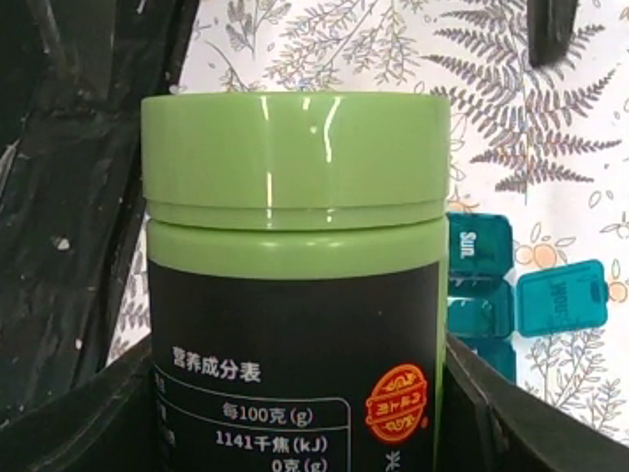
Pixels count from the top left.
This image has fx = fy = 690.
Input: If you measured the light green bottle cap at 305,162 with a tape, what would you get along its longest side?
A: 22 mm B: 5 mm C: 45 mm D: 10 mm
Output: C
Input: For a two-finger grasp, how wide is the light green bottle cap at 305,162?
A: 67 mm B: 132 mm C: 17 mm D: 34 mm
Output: C
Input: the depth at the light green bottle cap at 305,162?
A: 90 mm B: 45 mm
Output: A
